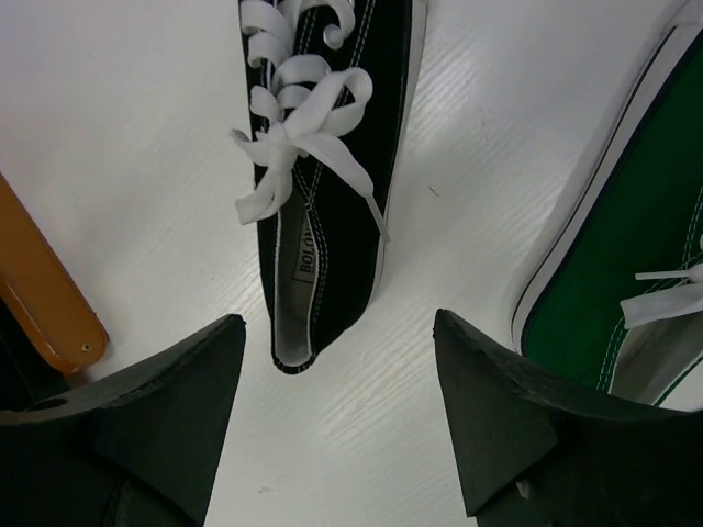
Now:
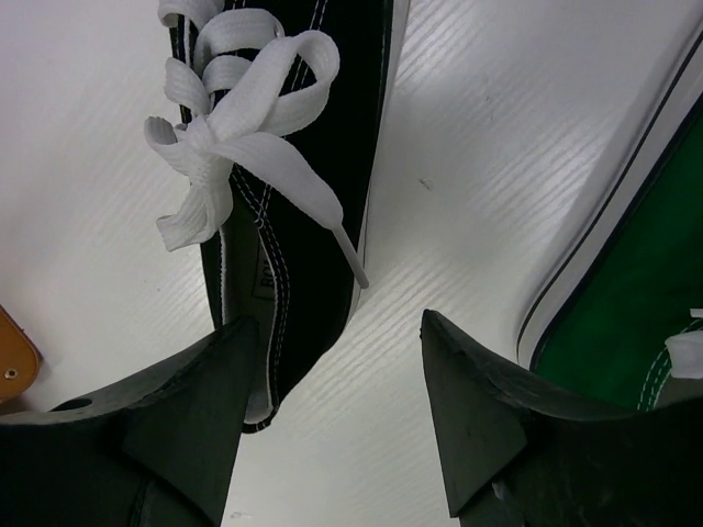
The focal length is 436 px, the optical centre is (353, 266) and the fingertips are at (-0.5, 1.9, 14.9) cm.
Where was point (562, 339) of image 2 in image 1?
[546, 312]
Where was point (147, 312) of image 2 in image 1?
[201, 298]
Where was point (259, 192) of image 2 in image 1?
[309, 183]
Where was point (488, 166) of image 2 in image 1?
[484, 176]
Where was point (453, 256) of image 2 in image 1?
[457, 251]
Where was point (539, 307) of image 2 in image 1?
[528, 290]
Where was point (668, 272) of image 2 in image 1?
[624, 252]
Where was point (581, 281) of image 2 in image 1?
[560, 264]
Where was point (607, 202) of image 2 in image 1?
[581, 202]
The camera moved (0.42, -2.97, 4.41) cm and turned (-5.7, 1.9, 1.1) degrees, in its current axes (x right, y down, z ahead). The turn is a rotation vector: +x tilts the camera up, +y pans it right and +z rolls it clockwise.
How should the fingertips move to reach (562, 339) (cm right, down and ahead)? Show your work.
Same point in image 1: (546, 312)
Lens distortion: small
Without the rotation = (546, 312) rotated by (5.7, -1.9, -1.1) degrees = (528, 265)
Shift in y = 265 - 339 = -74 px
Pixels from centre = 265 - 266 = -1 px
Depth = (focal length × move down - pixels from centre × move ahead) / shift = (436 × (-2.97) - (-1) × 4.41) / (-74) = (-1294.92 - (-4.41)) / (-74) = -1290.51 / (-74) = 17.4 cm
Right of the camera = (x - centre x) × depth / focal length = (562 - 353) × 17.4 / 436 = 8.3 cm
Down from the camera = (y - centre y) × depth / focal length = (339 - 266) × 17.4 / 436 = 2.9 cm
From the fingertips = (right, down, depth) - fingertips = (8.3, 2.9, 17.4) - (-0.5, 1.9, 14.9) = (8.8, 1.0, 2.5) cm
Between the fingers? no
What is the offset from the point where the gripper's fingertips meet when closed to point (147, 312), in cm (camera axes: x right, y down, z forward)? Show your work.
Same point in image 1: (201, 298)
Lens distortion: small
Without the rotation = (201, 298) rotated by (5.7, -1.9, -1.1) degrees = (185, 258)
Shift in y = 258 - 312 = -54 px
Pixels from centre = 258 - 266 = -8 px
Depth = (focal length × move down - pixels from centre × move ahead) / shift = (436 × (-2.97) - (-8) × 4.41) / (-54) = (-1294.92 - (-35.28)) / (-54) = -1259.64 / (-54) = 23.3 cm
Right of the camera = (x - centre x) × depth / focal length = (147 - 353) × 23.3 / 436 = -11.0 cm
Down from the camera = (y - centre y) × depth / focal length = (312 - 266) × 23.3 / 436 = 2.5 cm
From the fingertips = (right, down, depth) - fingertips = (-11.0, 2.5, 23.3) - (-0.5, 1.9, 14.9) = (-10.5, 0.6, 8.4) cm
Between the fingers? no
